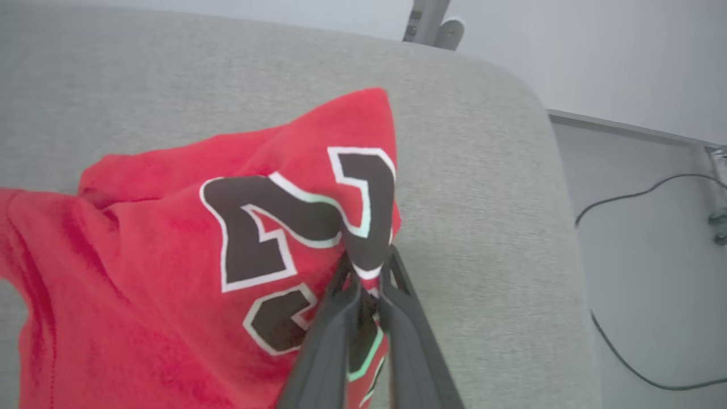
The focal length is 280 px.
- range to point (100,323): 5.4 in
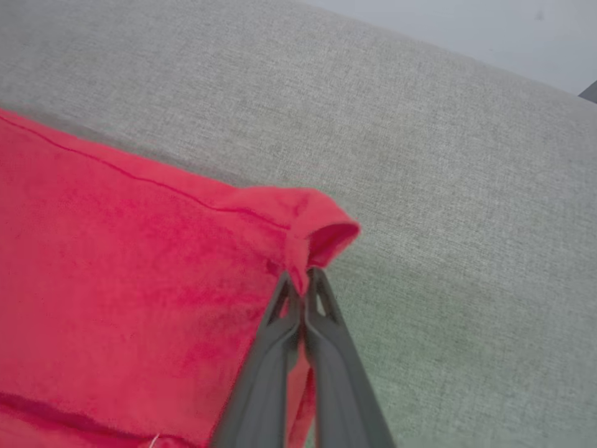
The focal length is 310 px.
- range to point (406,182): 7.1 in
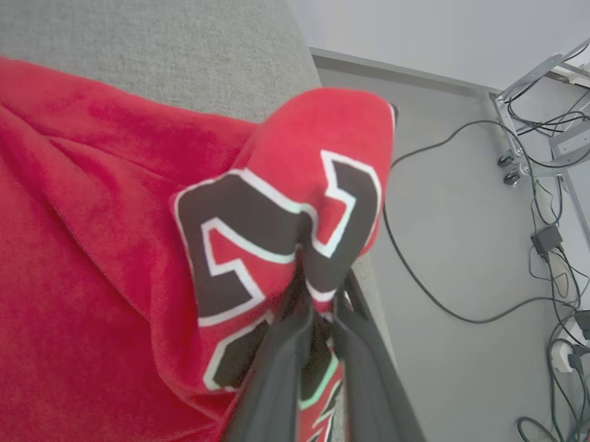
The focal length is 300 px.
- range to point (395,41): 26.7 in
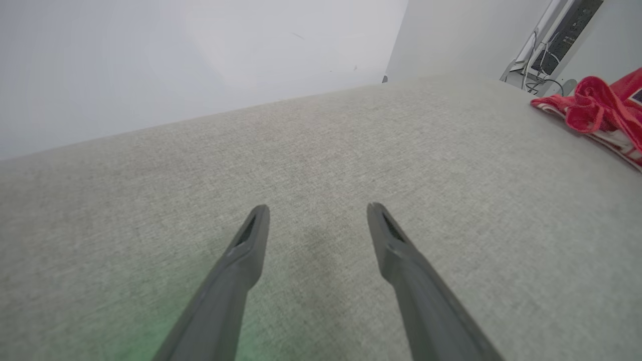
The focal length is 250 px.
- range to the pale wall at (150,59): 10.4 in
